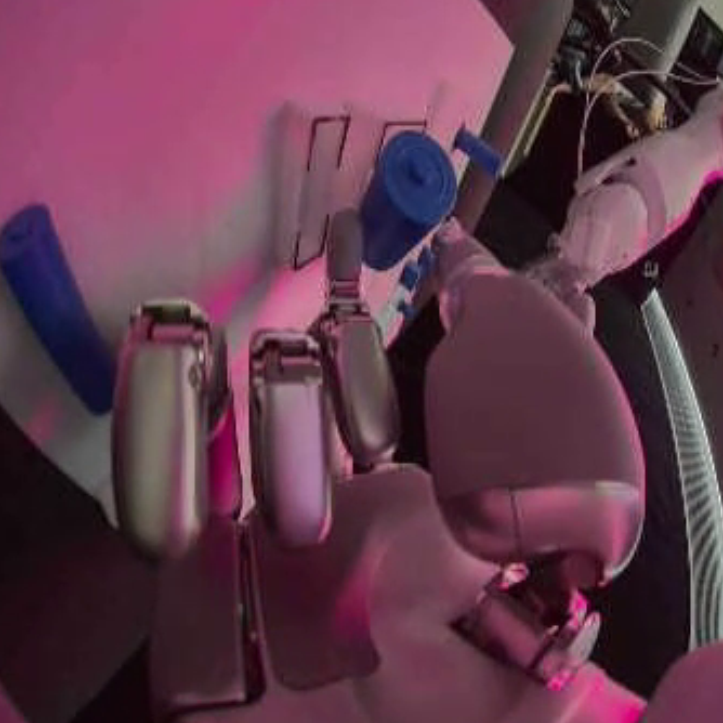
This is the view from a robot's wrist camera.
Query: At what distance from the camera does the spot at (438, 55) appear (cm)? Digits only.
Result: 12.4
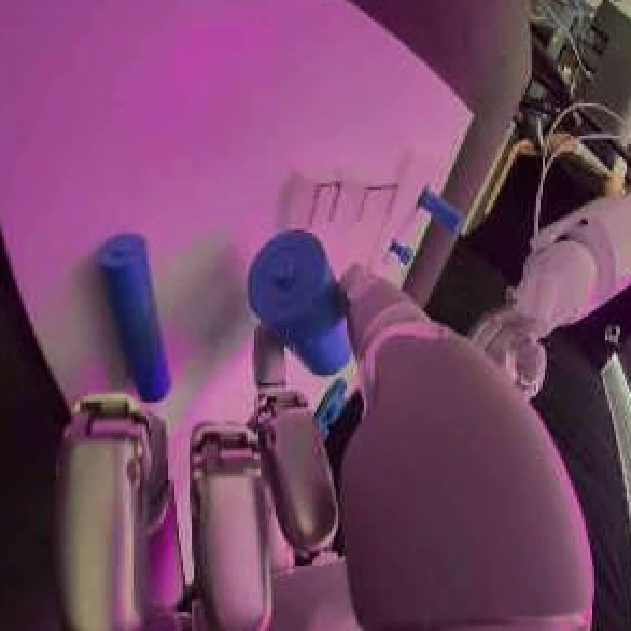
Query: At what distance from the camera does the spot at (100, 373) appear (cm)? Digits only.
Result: 8.9
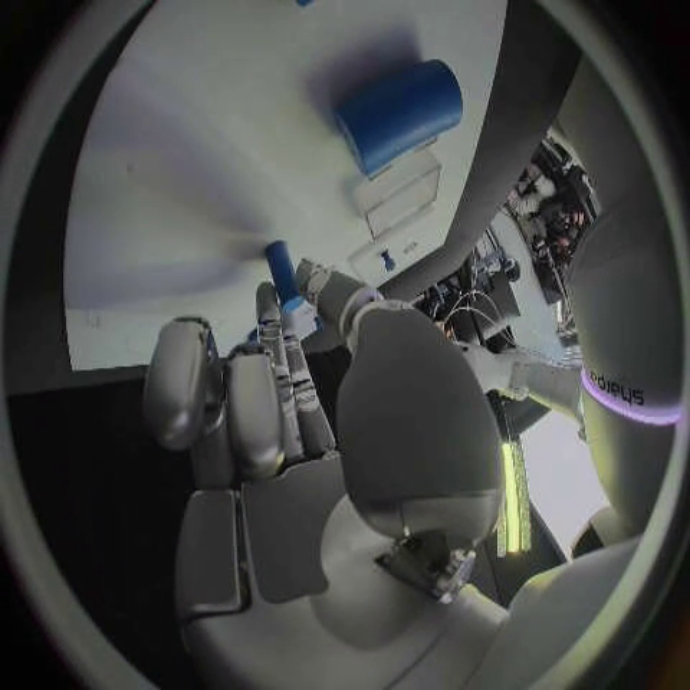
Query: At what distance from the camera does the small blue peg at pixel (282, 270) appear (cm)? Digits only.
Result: 12.1
